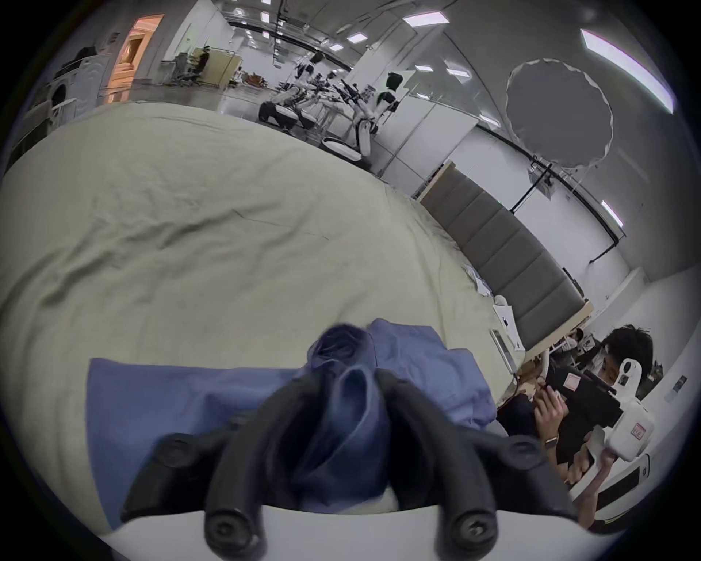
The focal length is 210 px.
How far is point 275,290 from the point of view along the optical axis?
20.8 cm

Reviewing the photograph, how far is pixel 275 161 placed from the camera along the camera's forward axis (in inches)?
17.57

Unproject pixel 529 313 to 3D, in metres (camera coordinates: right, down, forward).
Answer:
(0.793, 0.141, 0.690)

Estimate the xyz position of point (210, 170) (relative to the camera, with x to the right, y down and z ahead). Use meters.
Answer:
(-0.248, -0.197, 0.278)

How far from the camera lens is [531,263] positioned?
2.312 ft

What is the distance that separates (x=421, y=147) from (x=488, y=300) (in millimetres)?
2927

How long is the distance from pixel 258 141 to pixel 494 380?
0.893 meters

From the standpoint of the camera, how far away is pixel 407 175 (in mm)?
2861

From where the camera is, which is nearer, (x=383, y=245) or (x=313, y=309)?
(x=313, y=309)

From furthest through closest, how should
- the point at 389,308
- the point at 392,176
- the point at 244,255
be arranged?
the point at 392,176 > the point at 389,308 > the point at 244,255

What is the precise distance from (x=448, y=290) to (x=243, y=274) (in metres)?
0.487

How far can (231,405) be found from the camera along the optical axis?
0.094 m

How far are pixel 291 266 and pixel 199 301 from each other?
119 mm

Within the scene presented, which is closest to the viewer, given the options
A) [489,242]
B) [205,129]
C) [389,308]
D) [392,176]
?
[389,308]

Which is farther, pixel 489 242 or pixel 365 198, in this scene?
pixel 489 242

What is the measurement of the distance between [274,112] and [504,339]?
3961 mm

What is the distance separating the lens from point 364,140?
7.363 ft

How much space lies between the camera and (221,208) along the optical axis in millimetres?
238

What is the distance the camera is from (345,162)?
2.980 ft

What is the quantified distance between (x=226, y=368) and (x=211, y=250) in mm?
128

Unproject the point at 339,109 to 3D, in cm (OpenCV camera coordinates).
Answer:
(-19.1, -300.6, 280.9)

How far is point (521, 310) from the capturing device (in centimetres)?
72.5
